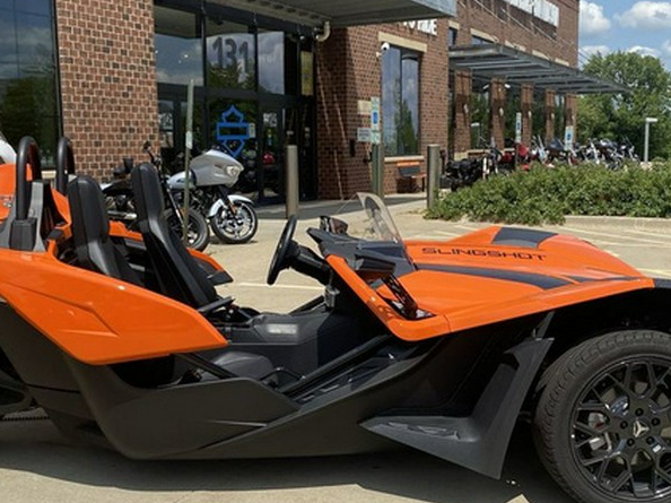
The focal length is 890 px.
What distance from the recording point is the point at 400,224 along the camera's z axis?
46.6ft

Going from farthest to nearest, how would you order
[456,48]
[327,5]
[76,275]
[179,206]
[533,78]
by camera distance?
[533,78] > [456,48] > [327,5] > [179,206] > [76,275]

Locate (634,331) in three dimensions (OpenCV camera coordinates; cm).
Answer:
(106, 29, 321)

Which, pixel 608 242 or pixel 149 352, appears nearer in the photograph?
pixel 149 352

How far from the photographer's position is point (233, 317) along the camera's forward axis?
12.8ft

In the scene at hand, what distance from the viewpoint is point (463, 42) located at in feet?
89.9

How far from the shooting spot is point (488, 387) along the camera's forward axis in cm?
325

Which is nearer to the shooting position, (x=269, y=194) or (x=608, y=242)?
(x=608, y=242)

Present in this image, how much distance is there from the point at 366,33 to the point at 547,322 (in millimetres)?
16780

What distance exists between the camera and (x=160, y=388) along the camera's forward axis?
11.0 ft

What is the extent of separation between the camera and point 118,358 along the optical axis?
10.7 feet

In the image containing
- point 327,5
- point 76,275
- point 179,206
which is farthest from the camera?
point 327,5

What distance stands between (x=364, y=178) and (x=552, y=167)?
530 centimetres

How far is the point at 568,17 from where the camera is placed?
40.3 meters

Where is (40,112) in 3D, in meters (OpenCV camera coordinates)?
(-3.79, -1.78, 11.33)

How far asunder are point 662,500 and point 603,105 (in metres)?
62.2

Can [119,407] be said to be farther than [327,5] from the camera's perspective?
No

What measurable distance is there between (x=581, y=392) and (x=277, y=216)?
12289 mm

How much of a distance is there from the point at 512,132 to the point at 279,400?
2991 centimetres

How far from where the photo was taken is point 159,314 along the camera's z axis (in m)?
3.25

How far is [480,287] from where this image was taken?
3.38m

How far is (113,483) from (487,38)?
27.4 m

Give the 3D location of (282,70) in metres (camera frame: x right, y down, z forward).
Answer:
(-1.04, -3.56, 17.68)
